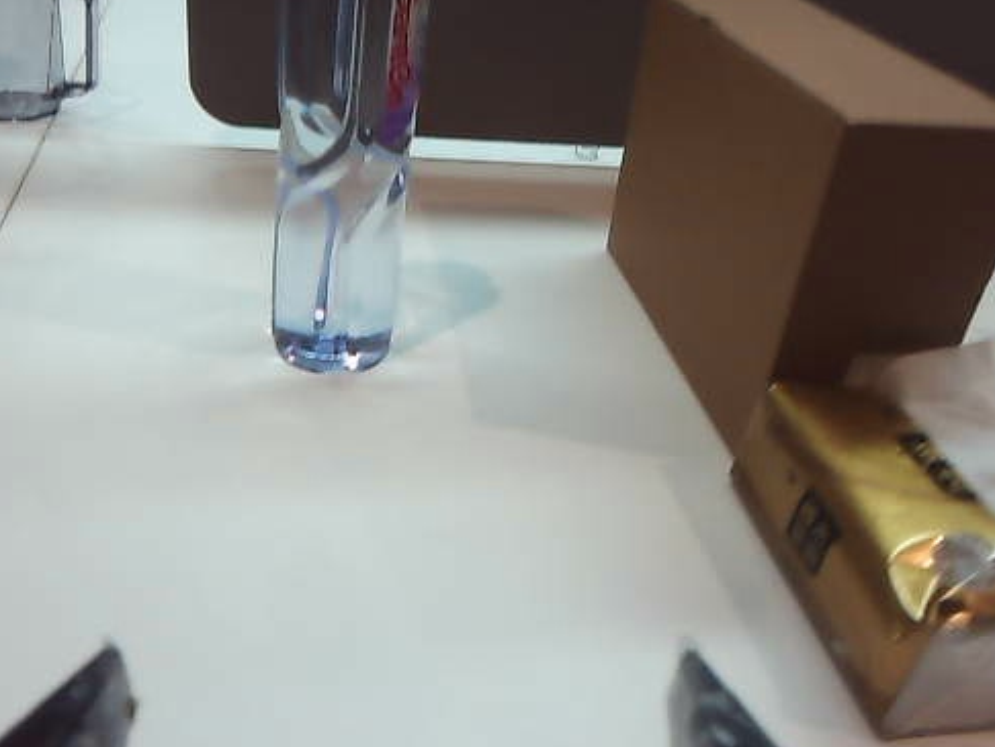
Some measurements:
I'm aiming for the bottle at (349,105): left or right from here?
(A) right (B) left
(B)
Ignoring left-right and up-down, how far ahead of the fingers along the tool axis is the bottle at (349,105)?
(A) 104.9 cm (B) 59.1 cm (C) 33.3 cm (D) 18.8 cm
(C)
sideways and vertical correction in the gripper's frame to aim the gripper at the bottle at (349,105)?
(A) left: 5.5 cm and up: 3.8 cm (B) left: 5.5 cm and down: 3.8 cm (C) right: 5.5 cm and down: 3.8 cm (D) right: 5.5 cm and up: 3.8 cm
(B)
